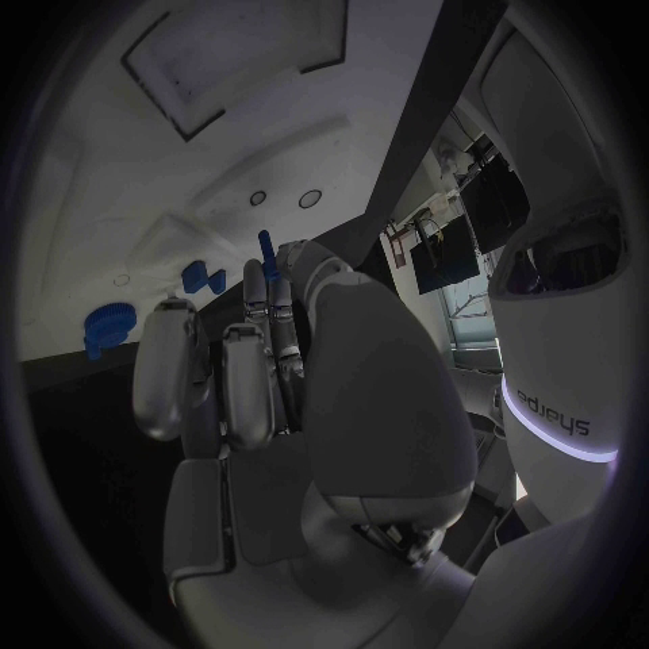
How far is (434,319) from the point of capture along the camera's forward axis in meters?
3.14

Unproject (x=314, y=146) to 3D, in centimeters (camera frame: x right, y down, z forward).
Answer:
(-0.4, -9.0, 9.5)

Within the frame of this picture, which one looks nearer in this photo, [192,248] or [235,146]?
[235,146]

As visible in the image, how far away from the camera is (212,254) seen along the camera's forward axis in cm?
14.7

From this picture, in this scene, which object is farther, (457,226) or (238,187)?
(457,226)

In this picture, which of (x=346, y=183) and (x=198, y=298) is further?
(x=198, y=298)

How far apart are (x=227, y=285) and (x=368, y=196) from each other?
0.22 metres

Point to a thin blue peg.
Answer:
(269, 256)

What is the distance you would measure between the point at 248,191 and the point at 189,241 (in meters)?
0.06

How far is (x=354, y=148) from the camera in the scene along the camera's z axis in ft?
0.39

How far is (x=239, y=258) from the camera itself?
185 millimetres

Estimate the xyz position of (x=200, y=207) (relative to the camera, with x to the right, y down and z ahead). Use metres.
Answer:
(-0.077, -0.060, 0.094)

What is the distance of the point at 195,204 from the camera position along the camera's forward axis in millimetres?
91

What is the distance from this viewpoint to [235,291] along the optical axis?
0.29m

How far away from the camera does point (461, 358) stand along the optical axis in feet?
10.33

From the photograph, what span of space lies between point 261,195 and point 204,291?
0.15 m

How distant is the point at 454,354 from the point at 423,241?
3.23 metres

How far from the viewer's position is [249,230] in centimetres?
14.7
